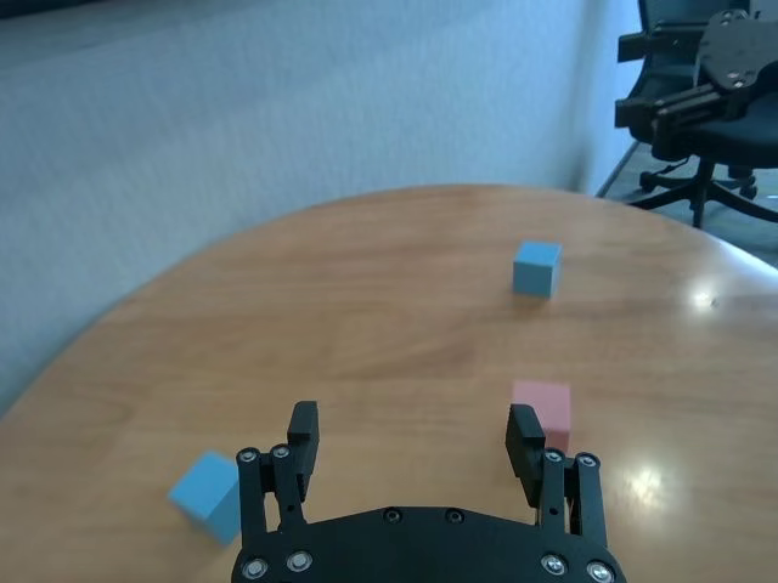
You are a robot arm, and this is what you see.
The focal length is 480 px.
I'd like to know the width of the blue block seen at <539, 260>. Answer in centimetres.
3.6 cm.

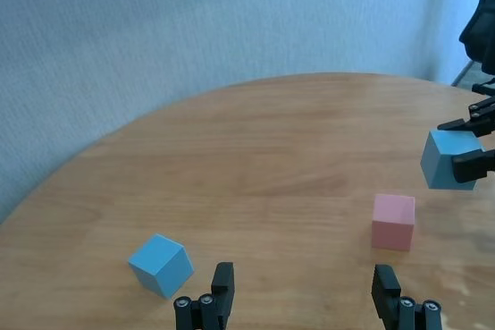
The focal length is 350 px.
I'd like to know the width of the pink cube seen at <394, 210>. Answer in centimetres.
2.9 cm.

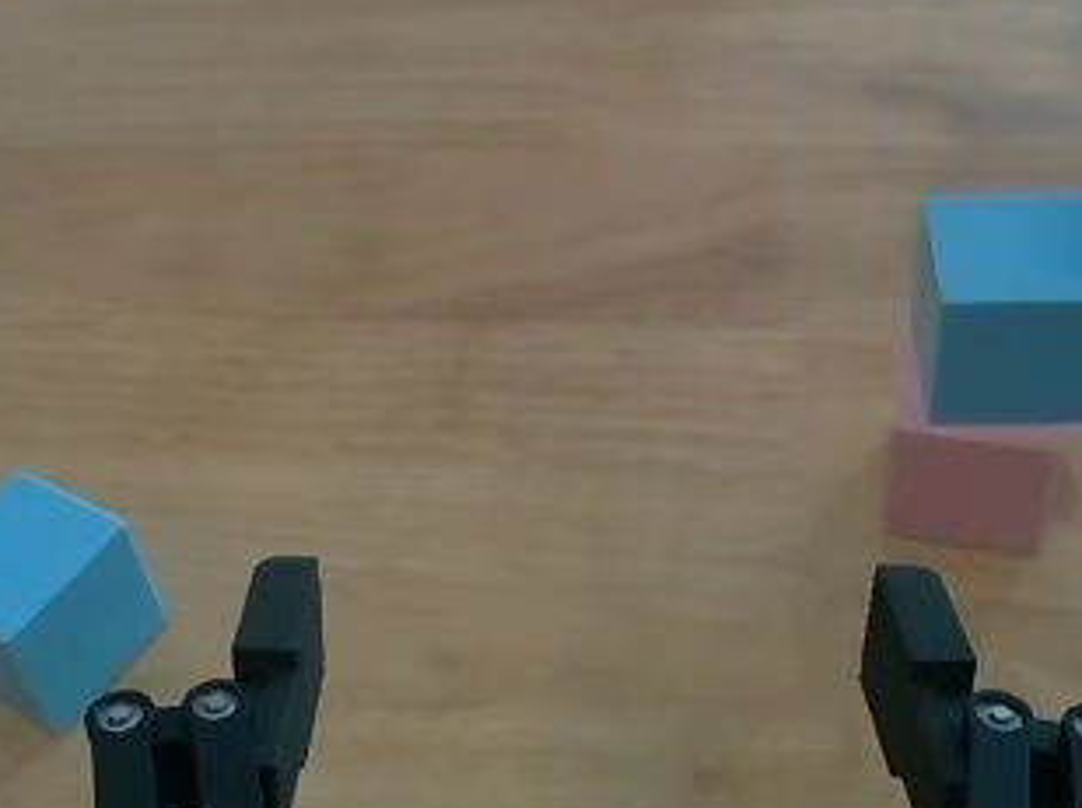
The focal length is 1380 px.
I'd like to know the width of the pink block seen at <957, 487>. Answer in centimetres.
3.0 cm.

